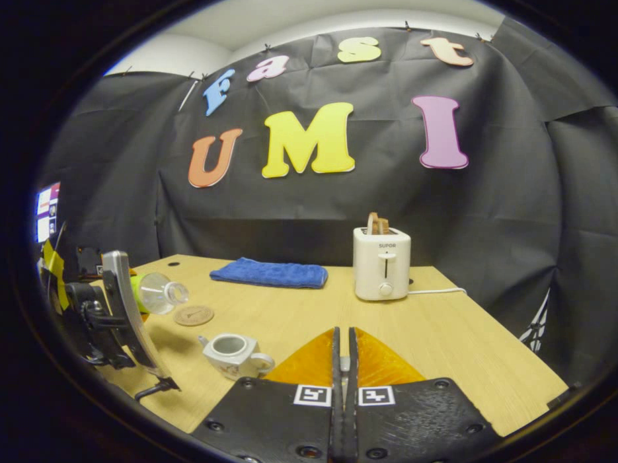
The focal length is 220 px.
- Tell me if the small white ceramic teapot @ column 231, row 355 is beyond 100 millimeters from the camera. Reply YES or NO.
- YES.
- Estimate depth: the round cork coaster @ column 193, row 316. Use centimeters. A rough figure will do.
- Approx. 36 centimeters.
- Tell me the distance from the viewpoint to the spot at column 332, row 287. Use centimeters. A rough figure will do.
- Approx. 55 centimeters.
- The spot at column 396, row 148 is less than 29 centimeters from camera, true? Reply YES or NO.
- NO.
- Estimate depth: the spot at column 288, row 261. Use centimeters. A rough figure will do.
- Approx. 77 centimeters.
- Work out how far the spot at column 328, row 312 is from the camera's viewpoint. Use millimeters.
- Approx. 409 millimeters.
